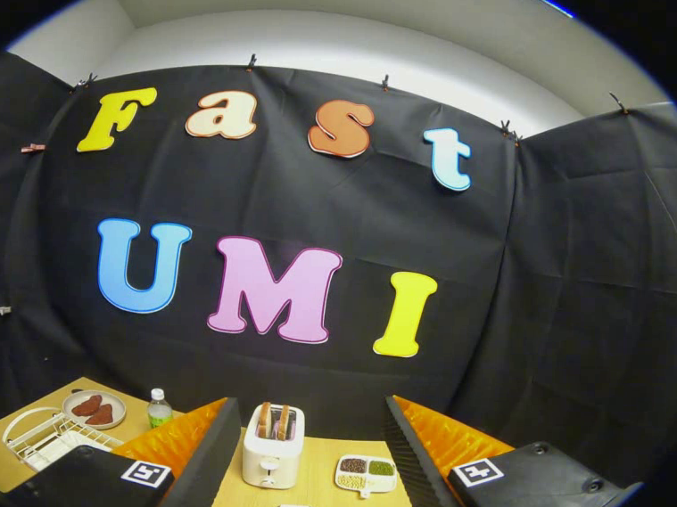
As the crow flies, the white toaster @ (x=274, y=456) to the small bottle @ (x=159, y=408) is 272mm.
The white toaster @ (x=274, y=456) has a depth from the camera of 393mm.
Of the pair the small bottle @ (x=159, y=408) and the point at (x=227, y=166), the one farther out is the point at (x=227, y=166).
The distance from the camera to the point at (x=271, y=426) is 488mm.
